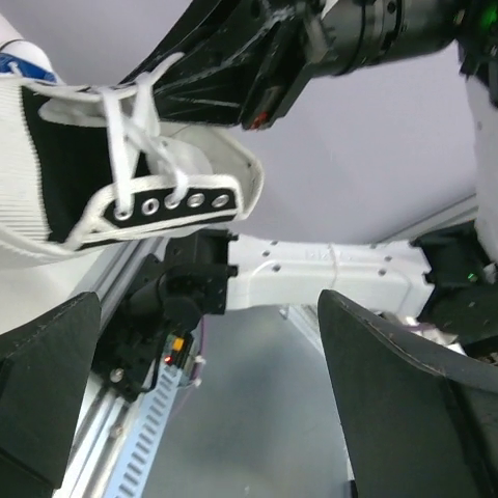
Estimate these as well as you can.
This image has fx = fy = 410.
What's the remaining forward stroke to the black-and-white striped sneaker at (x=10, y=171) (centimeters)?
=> 4.8 centimeters
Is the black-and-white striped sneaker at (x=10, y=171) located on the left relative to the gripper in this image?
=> yes
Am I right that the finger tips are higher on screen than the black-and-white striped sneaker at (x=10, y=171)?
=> no
